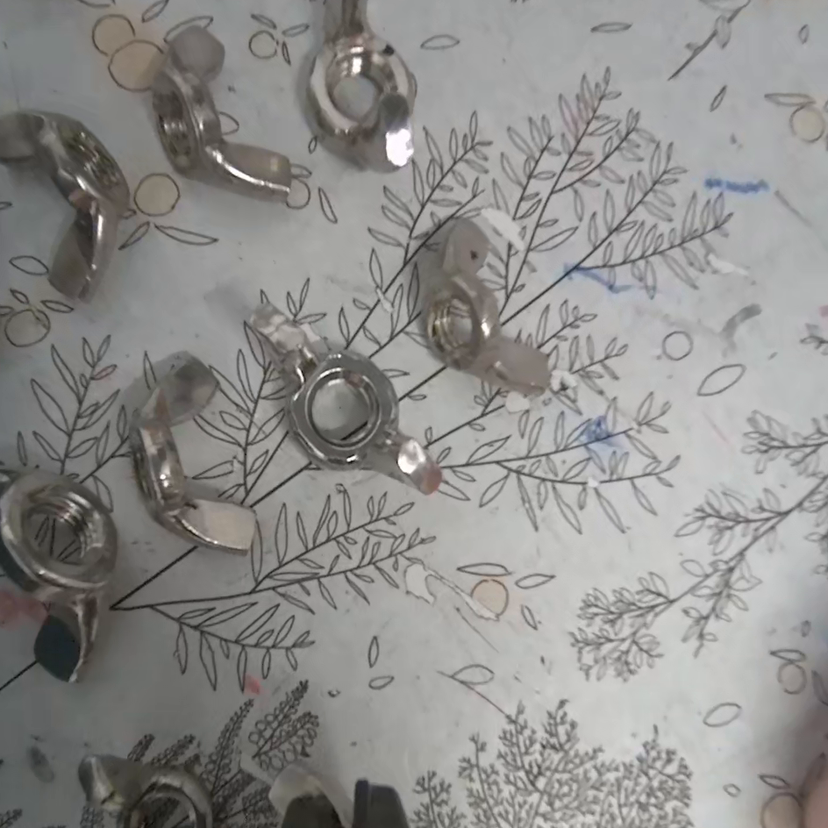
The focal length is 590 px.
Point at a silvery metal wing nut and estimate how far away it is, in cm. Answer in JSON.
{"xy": [373, 446], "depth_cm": 10.5}
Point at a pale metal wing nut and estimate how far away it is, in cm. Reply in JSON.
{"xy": [46, 139], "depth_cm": 10.0}
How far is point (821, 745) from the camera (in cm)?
11.9
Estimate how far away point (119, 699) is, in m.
0.108
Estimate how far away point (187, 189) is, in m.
0.113
